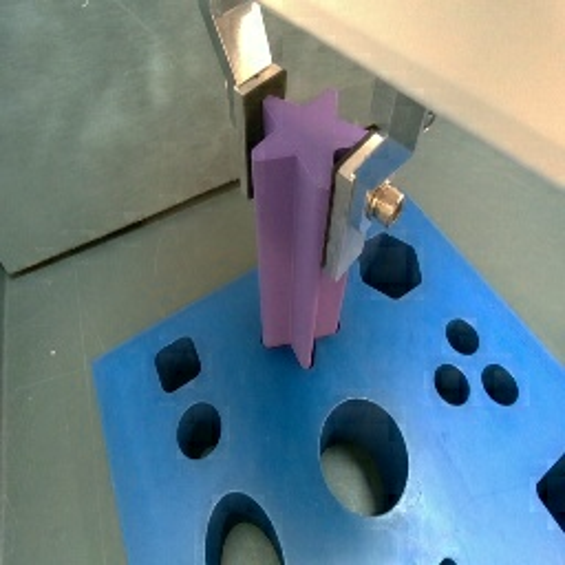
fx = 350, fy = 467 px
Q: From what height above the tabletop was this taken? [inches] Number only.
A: 8.6
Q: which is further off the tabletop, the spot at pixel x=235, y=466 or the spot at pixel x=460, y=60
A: spot at pixel x=460, y=60
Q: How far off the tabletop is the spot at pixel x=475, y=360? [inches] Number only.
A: 1.9
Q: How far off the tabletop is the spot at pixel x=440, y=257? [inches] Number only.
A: 1.9
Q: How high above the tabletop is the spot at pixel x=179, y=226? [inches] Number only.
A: 0.0
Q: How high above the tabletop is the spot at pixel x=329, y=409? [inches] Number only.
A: 1.9
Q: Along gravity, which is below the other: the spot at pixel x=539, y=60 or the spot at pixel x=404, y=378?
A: spot at pixel x=404, y=378
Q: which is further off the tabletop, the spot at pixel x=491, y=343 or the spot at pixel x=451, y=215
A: spot at pixel x=491, y=343
